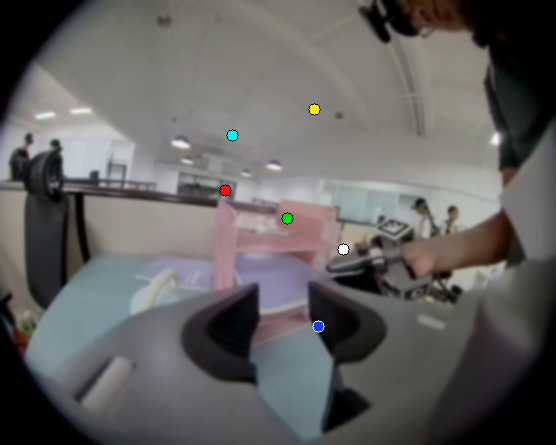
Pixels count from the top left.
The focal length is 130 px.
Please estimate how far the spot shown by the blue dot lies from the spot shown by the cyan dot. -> 5.68 metres
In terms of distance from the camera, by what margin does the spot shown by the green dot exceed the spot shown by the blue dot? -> 0.39 metres
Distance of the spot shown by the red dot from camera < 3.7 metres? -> no
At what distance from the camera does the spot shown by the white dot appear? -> 1.05 metres
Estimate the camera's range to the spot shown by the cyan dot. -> 4.28 metres
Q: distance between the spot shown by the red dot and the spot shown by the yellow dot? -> 5.17 metres
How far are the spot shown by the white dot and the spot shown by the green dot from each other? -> 0.83 metres
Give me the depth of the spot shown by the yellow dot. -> 2.71 metres
